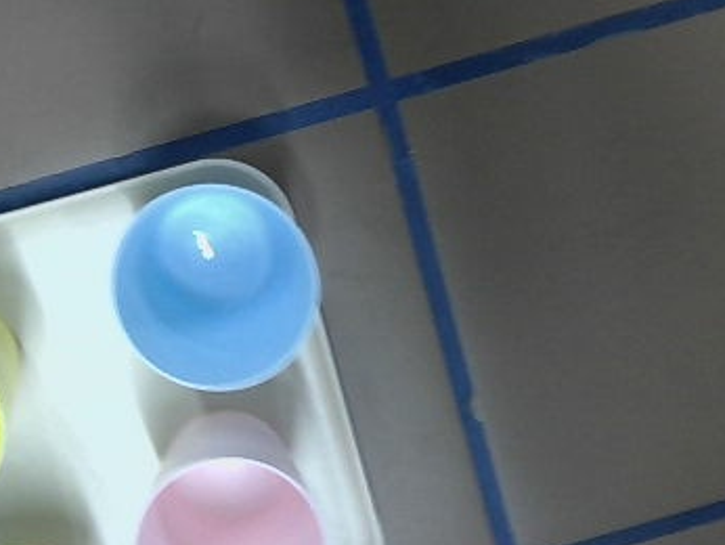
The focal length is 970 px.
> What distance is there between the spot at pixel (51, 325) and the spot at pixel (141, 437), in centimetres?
6.6 centimetres.
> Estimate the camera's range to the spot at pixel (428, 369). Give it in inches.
18.2 inches.
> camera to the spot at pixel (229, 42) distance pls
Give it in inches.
16.5 inches.
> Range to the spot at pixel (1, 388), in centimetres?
36.9 centimetres.
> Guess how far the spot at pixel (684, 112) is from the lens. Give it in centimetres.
45.6 centimetres.
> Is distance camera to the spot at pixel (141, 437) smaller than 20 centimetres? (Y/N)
N.
